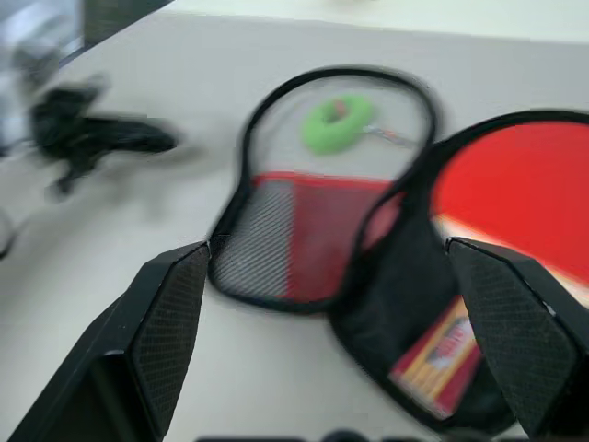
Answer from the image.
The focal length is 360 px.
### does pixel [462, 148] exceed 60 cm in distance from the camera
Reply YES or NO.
NO

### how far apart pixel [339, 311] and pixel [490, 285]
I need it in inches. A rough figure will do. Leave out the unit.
6

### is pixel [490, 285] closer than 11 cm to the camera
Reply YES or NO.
YES

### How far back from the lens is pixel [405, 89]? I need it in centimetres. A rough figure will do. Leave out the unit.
37

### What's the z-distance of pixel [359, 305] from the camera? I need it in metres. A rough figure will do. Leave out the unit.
0.23

